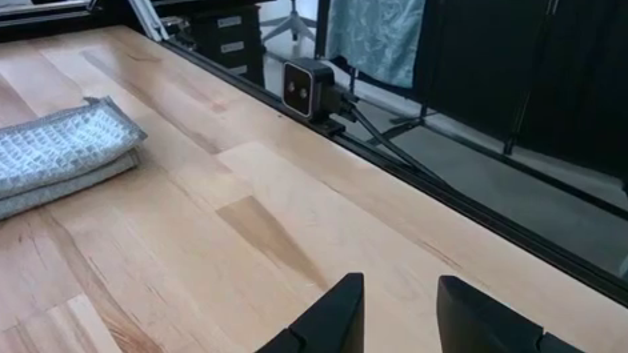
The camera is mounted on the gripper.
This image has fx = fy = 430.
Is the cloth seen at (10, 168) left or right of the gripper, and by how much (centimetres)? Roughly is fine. Left by 29 cm.
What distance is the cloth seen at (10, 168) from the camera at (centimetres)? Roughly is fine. 33 cm.
